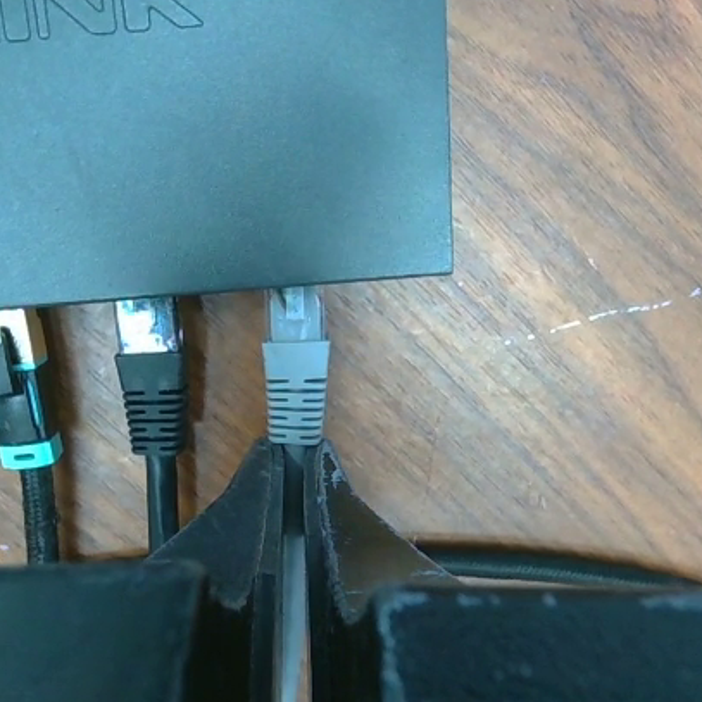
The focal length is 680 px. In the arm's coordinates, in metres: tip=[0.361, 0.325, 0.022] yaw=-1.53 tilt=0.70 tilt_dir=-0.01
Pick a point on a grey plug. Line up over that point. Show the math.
Grey plug: at (295, 366)
Where the gripper would land: (293, 443)
Gap right in the picture ≈ 0.000 m
Gap up in the picture ≈ 0.021 m
Picture right, in the arm's axes = (cos(yaw), sin(yaw)) = (cos(-1.53), sin(-1.53)) = (0.041, -0.999)
Picture up, in the arm's axes = (-sin(yaw), cos(yaw)) = (0.999, 0.041)
Move = gap right × picture right + gap up × picture up = 0.000 × (0.041, -0.999) + 0.021 × (0.999, 0.041) = (0.021, 0.001) m
New position = tip + move = (0.361, 0.325) + (0.021, 0.001) = (0.382, 0.326) m
Length of the move = √(0.021² + 0.001²) = 0.021 m
Already lined up (within 0.02 m)? 0.021 ≥ 0.02, so no
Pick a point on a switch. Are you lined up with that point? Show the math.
Switch: at (81, 135)
Where the gripper would land: (293, 443)
Gap right in the picture ≈ -0.036 m
Gap up in the picture ≈ 0.061 m
Picture right, in the arm's axes = (cos(yaw), sin(yaw)) = (cos(-1.53), sin(-1.53)) = (0.041, -0.999)
Picture up, in the arm's axes = (-sin(yaw), cos(yaw)) = (0.999, 0.041)
Move = gap right × picture right + gap up × picture up = -0.036 × (0.041, -0.999) + 0.061 × (0.999, 0.041) = (0.059, 0.038) m
New position = tip + move = (0.361, 0.325) + (0.059, 0.038) = (0.420, 0.363) m
Length of the move = √(0.059² + 0.038²) = 0.070 m
Lined up (within 0.02 m)? 0.070 ≥ 0.02, so no
